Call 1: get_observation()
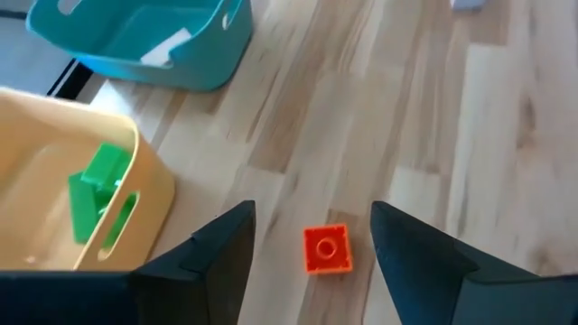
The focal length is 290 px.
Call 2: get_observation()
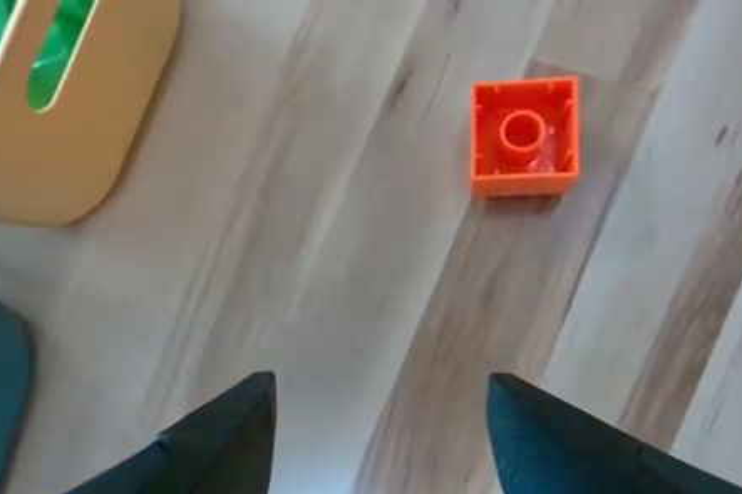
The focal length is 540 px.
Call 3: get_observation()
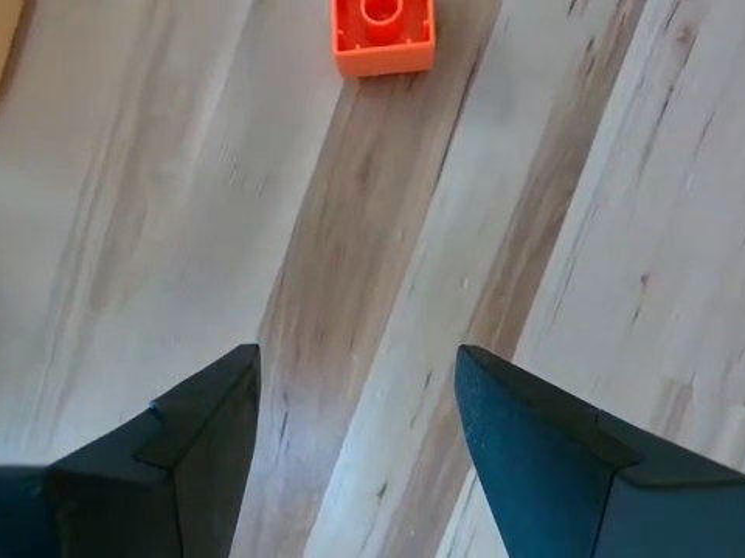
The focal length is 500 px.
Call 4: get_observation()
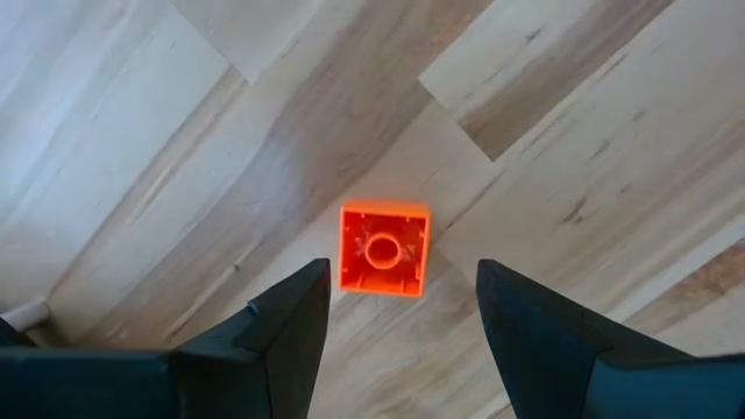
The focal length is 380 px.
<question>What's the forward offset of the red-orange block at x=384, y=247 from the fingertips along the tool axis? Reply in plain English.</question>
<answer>3.3 cm ahead.</answer>
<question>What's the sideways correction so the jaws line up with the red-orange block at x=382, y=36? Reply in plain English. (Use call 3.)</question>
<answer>1.0 cm right, roughly.</answer>
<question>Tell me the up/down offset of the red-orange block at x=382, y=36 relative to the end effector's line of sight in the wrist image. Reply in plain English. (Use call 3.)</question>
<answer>7.6 cm up relative to the gripper axis.</answer>
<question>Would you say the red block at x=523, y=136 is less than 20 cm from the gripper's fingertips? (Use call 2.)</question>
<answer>yes</answer>
